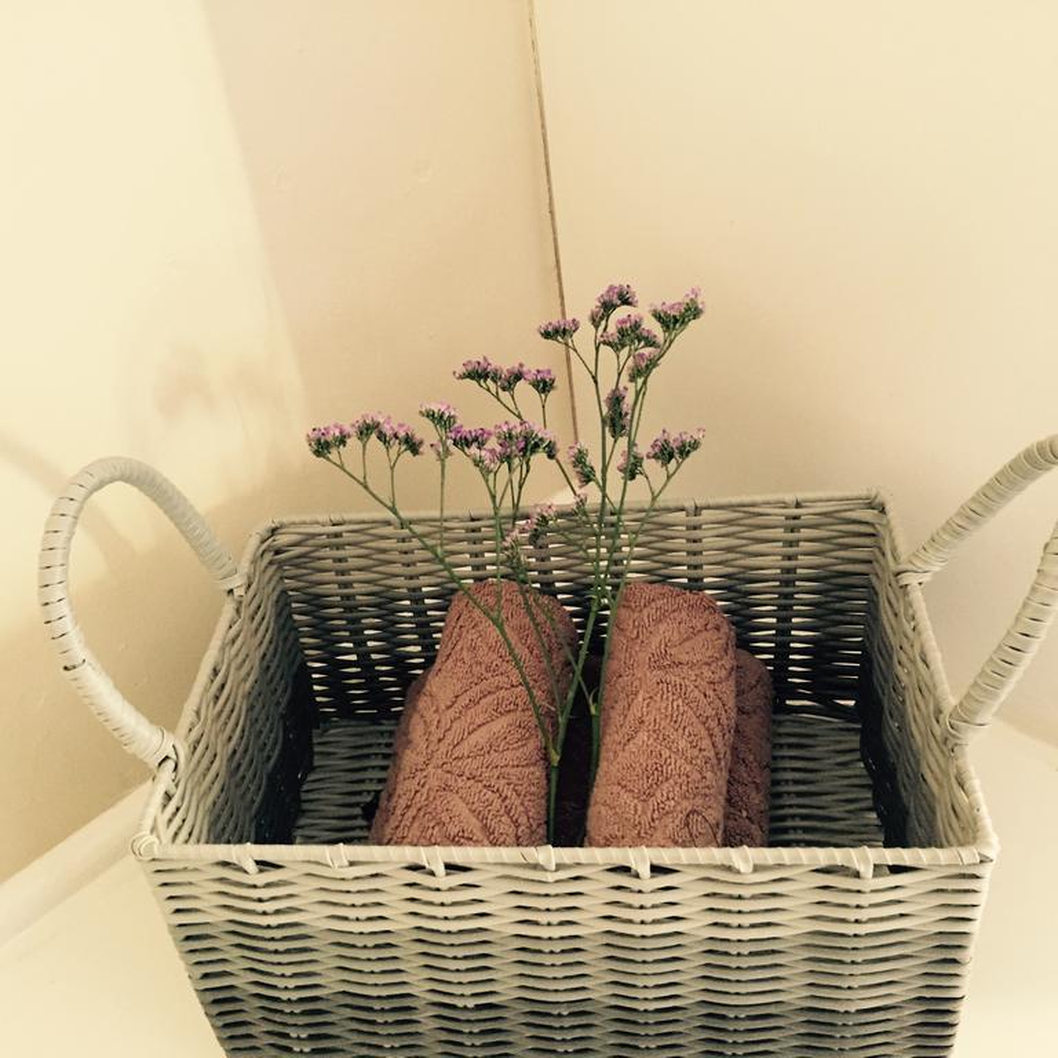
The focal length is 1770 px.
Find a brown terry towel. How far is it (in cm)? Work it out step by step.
Position in the image: (478, 729)
Edges: (437, 842), (528, 588)
Size in the image = sqrt((528 - 437)^2 + (842 - 588)^2) = 270 px
Physical size: about 12.9 cm
Depth = focal length * physical size / size in the image = 1770 * 12.9 / 270 = 84.6 cm
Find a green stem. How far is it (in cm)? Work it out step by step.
Position in the image: (467, 595)
Edges: (340, 455), (555, 758)
Size in the image = sqrt((555 - 340)^2 + (758 - 455)^2) = 372 px
Physical size: about 17.6 cm
Depth = focal length * physical size / size in the image = 1770 * 17.6 / 372 = 83.7 cm
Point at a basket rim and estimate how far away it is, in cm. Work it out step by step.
Position in the image: (551, 853)
Edges: (159, 770), (958, 743)
Size in the image = sqrt((958 - 159)^2 + (770 - 743)^2) = 799 px
Physical size: about 33.0 cm
Depth = focal length * physical size / size in the image = 1770 * 33.0 / 799 = 73.1 cm
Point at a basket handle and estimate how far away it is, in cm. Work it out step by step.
Position in the image: (62, 612)
Edges: (115, 736), (117, 458)
Size in the image = sqrt((117 - 115)^2 + (736 - 458)^2) = 278 px
Physical size: about 12.0 cm
Depth = focal length * physical size / size in the image = 1770 * 12.0 / 278 = 76.4 cm
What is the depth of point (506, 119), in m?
1.029
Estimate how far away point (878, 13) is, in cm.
84.0
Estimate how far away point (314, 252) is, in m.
0.956
